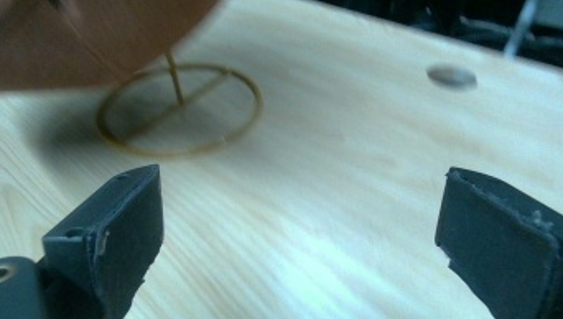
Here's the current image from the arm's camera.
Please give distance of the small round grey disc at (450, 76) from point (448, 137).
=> Just about 4.4 inches.
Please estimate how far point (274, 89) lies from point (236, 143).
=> It's about 3.7 inches.
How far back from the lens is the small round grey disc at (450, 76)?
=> It's 15.5 inches away.
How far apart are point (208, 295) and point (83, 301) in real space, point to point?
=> Around 5.9 inches, point to point.
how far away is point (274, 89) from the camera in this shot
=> Its depth is about 14.7 inches.
